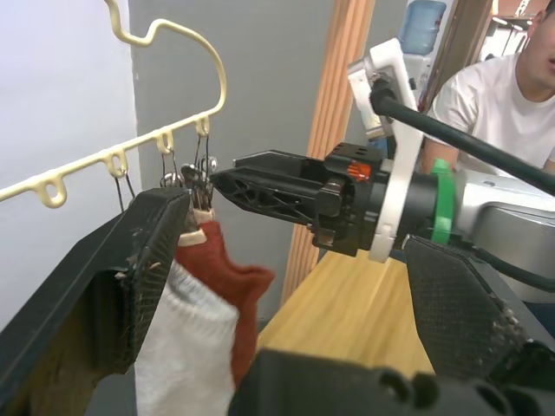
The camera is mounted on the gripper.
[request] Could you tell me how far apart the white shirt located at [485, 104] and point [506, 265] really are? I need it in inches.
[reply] 34.9 inches
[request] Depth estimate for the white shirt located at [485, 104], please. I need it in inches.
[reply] 34.6 inches
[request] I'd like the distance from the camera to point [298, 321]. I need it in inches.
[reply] 17.4 inches
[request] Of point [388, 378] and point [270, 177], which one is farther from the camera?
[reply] point [270, 177]
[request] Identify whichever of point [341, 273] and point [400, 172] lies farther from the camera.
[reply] point [341, 273]
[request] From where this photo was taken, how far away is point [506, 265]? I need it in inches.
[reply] 6.4 inches
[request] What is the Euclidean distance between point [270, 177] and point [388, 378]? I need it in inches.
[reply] 5.8 inches
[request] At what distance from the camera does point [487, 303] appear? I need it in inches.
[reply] 2.7 inches
